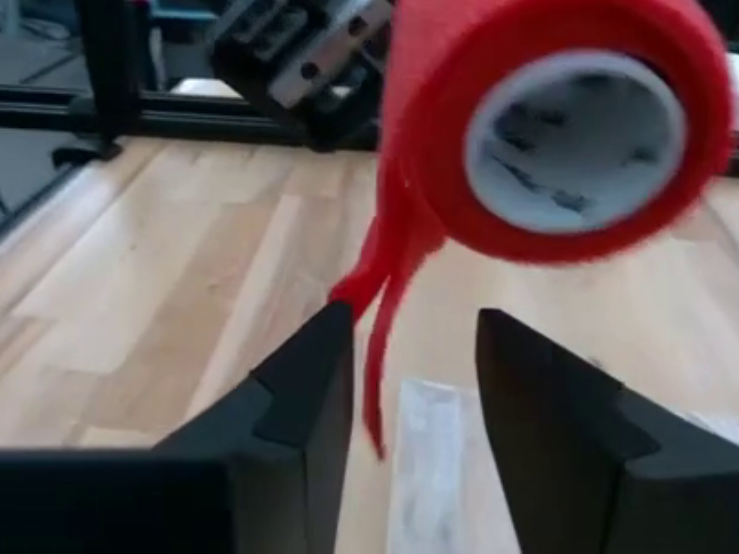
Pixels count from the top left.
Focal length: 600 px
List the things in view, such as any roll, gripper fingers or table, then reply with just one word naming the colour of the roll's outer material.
Red

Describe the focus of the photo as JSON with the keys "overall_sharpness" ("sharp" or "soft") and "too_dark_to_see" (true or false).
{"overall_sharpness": "soft", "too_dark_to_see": false}

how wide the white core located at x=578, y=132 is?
30 millimetres or so.

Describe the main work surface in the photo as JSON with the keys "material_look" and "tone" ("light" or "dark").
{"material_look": "wood planks", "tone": "light"}

